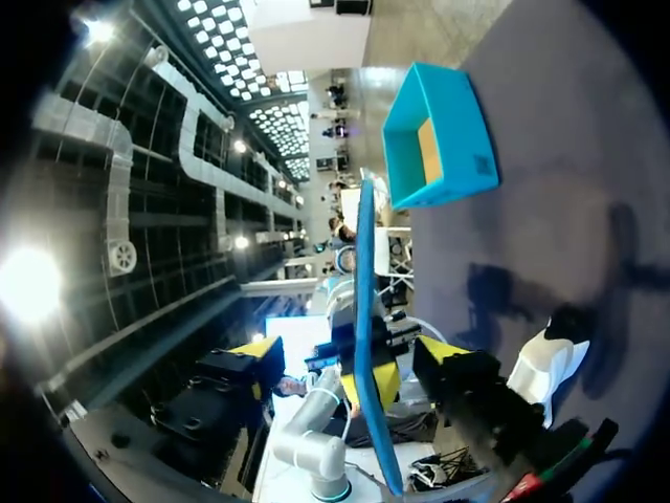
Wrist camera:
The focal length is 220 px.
**What depth would a depth sensor at the camera report for the surface at x=503, y=209?**
Approx. 1.2 ft.

**Need depth of the surface at x=208, y=291 from the camera.**
Approx. 17.1 ft.

**Report the depth value at the surface at x=245, y=165.**
Approx. 21.9 ft.

**what's the real distance the surface at x=250, y=332 to the surface at x=245, y=165**
Approx. 18.9 ft.

**is the surface at x=250, y=332 further away than 30 ft from cam
Answer yes or no.**
No.

**camera to the surface at x=249, y=96 distance pls**
Approx. 17.4 ft.

**Measure the straight-line distance from the surface at x=208, y=291 to the surface at x=249, y=96.**
Approx. 20.7 ft.

